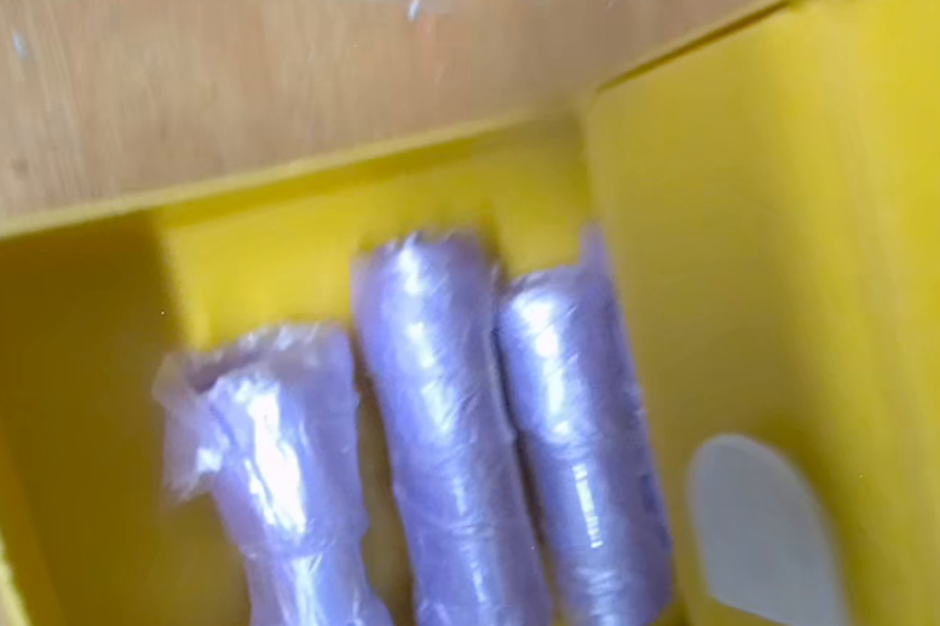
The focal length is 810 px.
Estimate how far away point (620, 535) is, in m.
0.239
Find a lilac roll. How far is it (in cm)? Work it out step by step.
Position in the image: (422, 282)
Edges: (390, 459), (513, 440)
Apparent span = √((513 − 390)² + (459 − 440)²) = 124 px
True span ≈ 3.4 cm
Distance from the camera = focal length × true span ÷ apparent span = 810 × 3.4 ÷ 124 = 22.2 cm
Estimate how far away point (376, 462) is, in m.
0.240
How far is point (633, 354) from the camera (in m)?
0.192
